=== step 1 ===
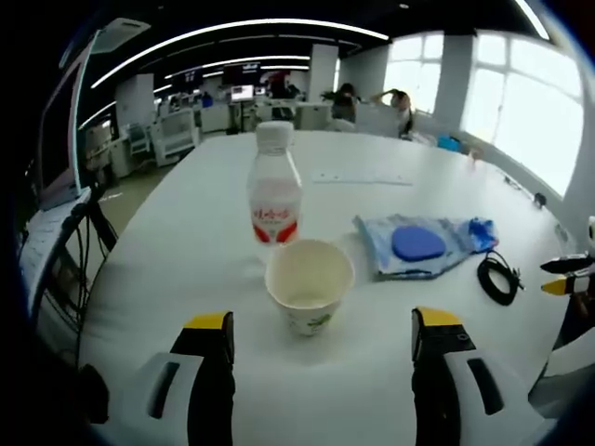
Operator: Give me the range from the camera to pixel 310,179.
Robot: It's roughly 46 centimeters from the lens.
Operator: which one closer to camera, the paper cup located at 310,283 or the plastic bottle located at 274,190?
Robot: The plastic bottle is closest.
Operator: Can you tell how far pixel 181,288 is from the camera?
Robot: 21 centimeters.
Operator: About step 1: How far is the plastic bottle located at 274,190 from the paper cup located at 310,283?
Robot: About 10 centimeters apart.
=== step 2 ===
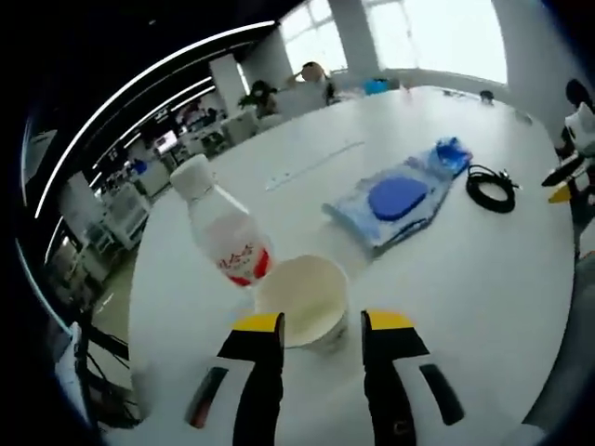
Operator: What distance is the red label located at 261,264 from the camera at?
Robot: The red label located at 261,264 sits about 16 centimeters away.
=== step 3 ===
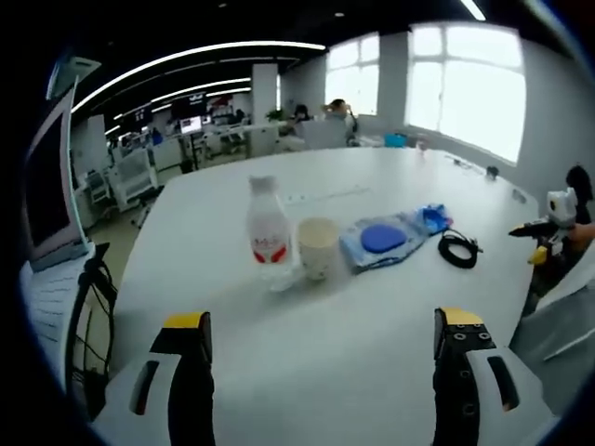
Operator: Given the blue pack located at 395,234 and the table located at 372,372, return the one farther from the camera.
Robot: The blue pack.
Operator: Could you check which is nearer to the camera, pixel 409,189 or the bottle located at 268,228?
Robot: I'd say the bottle located at 268,228.
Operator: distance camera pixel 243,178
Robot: Depth: 71 centimeters.
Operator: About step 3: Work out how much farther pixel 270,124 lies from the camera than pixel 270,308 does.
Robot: Around 256 centimeters deeper.
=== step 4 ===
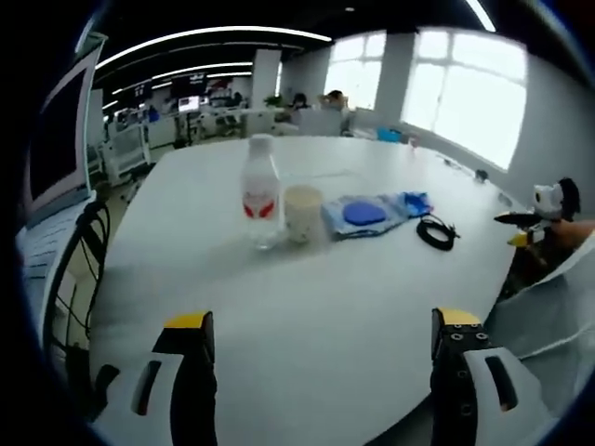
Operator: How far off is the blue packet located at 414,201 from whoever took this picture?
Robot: I'd estimate 51 centimeters.
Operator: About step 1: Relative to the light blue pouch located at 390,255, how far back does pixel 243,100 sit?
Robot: That's about 226 centimeters.
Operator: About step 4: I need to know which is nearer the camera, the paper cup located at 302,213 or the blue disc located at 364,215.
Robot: The paper cup.
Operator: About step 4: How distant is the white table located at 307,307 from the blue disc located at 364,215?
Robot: Looks like 25 centimeters.
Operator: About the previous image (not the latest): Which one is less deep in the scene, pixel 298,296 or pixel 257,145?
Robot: Pixel 298,296, by the look of it.
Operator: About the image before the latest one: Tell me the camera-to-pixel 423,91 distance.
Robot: That's 192 centimeters.
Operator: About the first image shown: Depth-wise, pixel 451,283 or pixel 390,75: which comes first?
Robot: Pixel 451,283 is closest.
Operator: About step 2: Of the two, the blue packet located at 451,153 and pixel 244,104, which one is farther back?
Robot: It would be pixel 244,104.
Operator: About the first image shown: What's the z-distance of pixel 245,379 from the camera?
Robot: Its depth is about 14 centimeters.
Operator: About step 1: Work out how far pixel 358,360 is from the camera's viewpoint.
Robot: 17 centimeters, roughly.
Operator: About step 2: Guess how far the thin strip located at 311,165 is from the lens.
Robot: Its depth is about 45 centimeters.
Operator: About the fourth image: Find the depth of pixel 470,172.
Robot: Depth: 130 centimeters.
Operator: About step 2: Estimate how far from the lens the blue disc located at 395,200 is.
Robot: It's 27 centimeters away.
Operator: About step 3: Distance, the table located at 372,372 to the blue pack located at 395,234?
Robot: Close to 29 centimeters.
